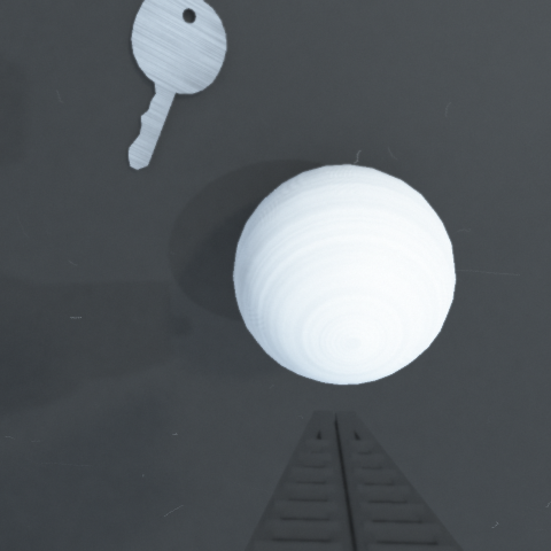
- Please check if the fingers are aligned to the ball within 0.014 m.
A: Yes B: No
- B
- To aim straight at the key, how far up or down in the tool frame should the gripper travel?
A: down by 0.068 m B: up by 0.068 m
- B
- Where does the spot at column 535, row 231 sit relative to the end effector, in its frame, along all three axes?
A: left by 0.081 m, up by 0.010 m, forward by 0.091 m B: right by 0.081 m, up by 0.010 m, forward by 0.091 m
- B
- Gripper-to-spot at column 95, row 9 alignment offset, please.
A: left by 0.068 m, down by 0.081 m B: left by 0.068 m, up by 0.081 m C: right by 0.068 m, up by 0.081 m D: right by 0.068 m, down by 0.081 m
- B
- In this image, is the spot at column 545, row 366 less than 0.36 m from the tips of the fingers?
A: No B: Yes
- B
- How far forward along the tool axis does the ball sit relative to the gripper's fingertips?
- 0.028 m
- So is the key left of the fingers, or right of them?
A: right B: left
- B
